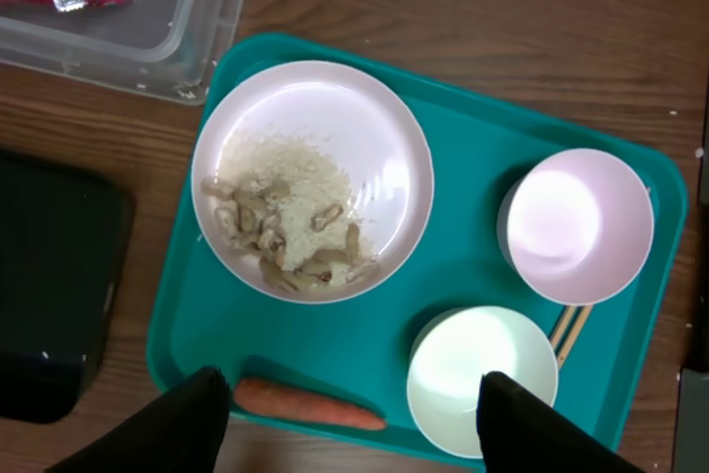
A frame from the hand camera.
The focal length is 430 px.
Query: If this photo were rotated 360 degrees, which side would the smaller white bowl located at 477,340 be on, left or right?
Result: Right
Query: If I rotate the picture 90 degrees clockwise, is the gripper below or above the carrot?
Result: Below
